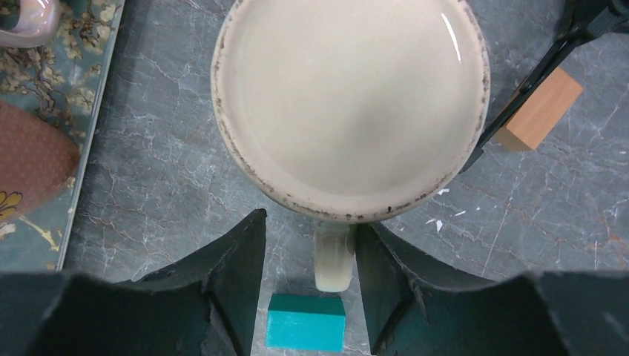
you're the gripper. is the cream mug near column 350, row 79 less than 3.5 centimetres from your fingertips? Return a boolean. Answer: False
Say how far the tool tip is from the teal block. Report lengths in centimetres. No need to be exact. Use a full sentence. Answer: The distance from the fingertips to the teal block is 9 centimetres.
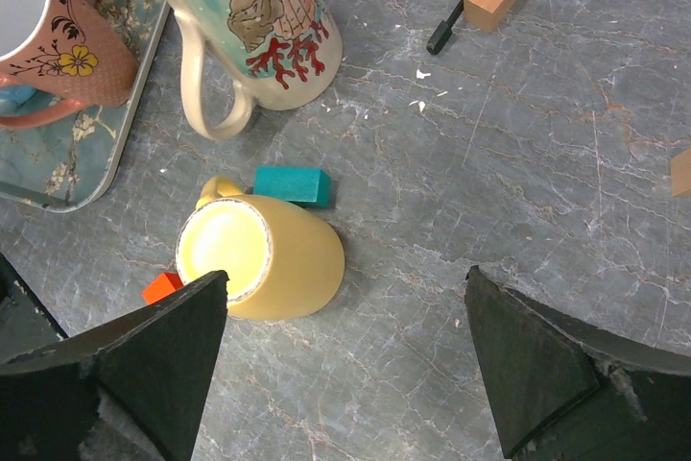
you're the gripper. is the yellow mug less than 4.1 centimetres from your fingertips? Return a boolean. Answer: False
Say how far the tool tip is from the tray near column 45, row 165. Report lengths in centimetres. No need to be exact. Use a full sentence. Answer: The distance from the fingertips to the tray is 37 centimetres.
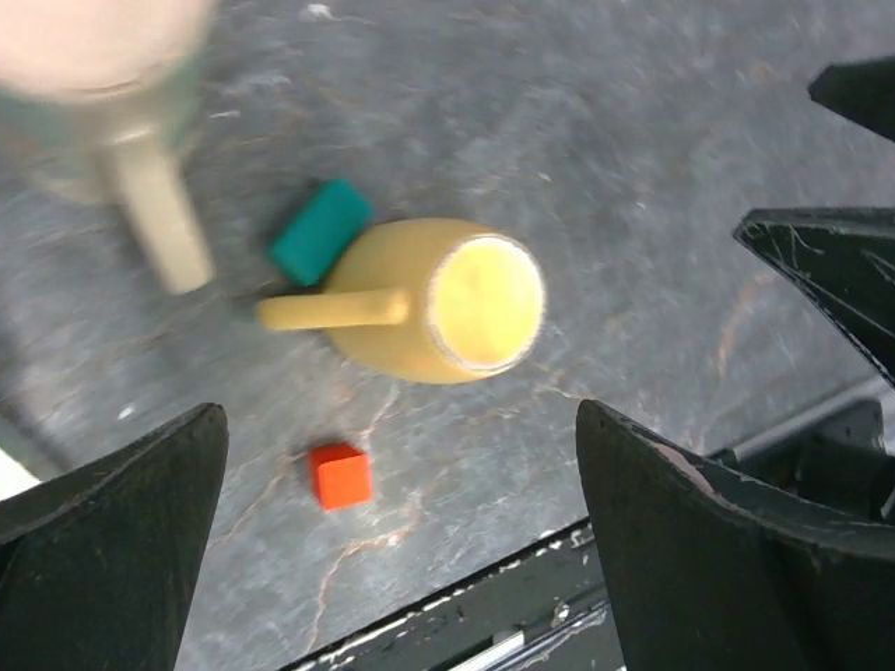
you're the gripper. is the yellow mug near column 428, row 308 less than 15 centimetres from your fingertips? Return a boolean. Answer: True
